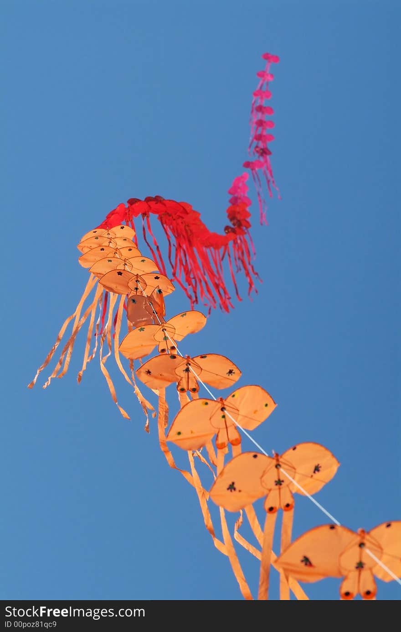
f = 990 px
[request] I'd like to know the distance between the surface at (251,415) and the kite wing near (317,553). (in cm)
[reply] I'd say 67.5 centimetres.
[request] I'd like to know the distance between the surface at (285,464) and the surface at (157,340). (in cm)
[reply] I'd say 100.6 centimetres.
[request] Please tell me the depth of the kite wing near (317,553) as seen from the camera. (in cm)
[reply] That's 295.1 centimetres.
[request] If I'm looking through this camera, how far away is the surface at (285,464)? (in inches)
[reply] Estimated at 125.7 inches.
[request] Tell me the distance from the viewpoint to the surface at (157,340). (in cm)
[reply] Around 401.1 centimetres.
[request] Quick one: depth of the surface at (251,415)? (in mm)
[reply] It's about 3500 millimetres away.
